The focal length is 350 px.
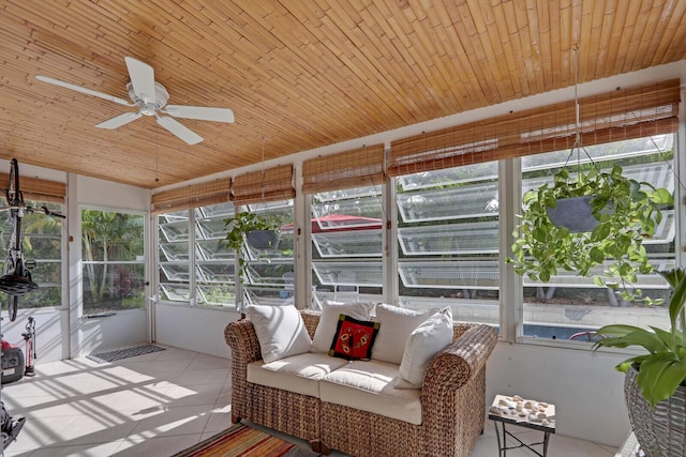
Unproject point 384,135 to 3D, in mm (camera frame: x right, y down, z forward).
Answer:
(408, -922, 3496)

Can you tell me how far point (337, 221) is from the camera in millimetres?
3832

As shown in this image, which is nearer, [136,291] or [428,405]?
[428,405]

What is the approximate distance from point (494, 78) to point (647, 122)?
40.1 inches

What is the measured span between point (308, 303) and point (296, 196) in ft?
4.04

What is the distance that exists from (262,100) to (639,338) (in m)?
2.70

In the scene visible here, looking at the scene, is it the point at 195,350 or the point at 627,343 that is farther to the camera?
the point at 195,350

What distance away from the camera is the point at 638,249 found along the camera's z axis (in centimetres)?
198

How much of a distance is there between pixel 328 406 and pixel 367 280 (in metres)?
1.42

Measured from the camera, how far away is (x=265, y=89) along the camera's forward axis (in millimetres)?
2631

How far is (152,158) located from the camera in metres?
4.27

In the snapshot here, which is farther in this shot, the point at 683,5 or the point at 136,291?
the point at 136,291

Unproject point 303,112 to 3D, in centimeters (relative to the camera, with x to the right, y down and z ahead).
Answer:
(-34, -100, 305)

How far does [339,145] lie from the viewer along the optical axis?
3.80 metres

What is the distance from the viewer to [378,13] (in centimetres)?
183

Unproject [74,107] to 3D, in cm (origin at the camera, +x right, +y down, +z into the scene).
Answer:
(-219, -99, 288)

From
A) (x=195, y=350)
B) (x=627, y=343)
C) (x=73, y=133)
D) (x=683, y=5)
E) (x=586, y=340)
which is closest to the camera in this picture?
(x=627, y=343)

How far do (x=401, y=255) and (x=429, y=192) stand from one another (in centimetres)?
65

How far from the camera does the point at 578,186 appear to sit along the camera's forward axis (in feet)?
6.34

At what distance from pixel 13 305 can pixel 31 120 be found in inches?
84.3

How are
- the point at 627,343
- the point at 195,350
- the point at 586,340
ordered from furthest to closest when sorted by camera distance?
the point at 195,350
the point at 586,340
the point at 627,343

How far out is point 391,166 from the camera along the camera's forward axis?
3344mm

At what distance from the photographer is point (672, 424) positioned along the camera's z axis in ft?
3.83
